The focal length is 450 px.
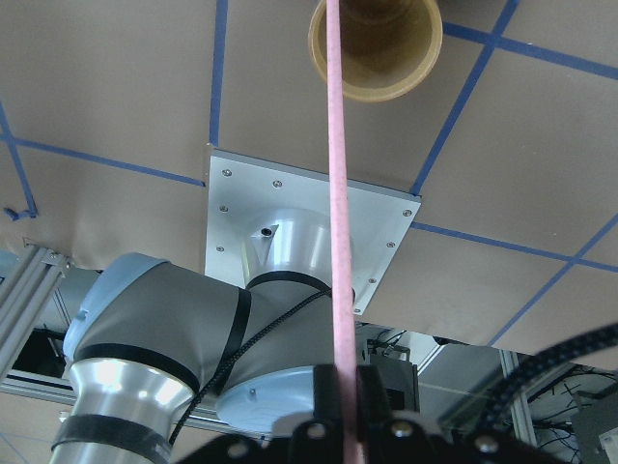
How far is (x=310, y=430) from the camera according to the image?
4.43 inches

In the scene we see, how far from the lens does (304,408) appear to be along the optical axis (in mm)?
422

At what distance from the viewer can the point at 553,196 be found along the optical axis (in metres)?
0.51

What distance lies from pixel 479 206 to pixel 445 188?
0.05m

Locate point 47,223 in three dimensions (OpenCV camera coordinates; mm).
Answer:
(-381, -8, 635)

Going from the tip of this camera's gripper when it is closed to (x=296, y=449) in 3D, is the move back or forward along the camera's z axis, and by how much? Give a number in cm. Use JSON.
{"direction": "back", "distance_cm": 5.3}

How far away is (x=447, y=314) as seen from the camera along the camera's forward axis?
700 mm

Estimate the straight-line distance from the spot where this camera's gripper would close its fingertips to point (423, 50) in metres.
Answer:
0.23

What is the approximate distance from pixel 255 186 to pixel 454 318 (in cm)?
39.2

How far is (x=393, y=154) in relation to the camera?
1.604ft

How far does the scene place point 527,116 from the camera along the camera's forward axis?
0.44 m

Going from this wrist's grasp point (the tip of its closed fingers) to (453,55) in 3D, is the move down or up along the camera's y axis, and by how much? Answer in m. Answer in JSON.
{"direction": "up", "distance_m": 0.217}

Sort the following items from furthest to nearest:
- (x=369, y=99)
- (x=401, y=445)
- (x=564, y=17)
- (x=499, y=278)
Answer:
(x=499, y=278) > (x=564, y=17) > (x=369, y=99) > (x=401, y=445)

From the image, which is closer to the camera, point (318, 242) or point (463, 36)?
point (463, 36)

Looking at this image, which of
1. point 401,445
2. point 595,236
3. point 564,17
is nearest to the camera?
point 401,445

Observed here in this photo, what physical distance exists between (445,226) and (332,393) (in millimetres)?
456

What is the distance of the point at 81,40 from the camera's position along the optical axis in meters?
0.43

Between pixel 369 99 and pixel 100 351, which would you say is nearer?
pixel 369 99

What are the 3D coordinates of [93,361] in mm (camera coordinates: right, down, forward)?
(-190, 113, 382)

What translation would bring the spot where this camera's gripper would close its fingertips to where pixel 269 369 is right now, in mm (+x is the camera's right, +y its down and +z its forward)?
(-54, 76, 273)

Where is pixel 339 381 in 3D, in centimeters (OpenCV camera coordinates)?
(0.8, 5.1, 15.0)

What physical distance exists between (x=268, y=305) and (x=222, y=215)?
0.480ft

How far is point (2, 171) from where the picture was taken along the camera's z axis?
568mm

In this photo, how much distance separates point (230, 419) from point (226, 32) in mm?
362

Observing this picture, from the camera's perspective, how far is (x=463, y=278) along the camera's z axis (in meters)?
0.63

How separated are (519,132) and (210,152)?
0.33m

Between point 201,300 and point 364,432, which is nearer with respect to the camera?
point 364,432
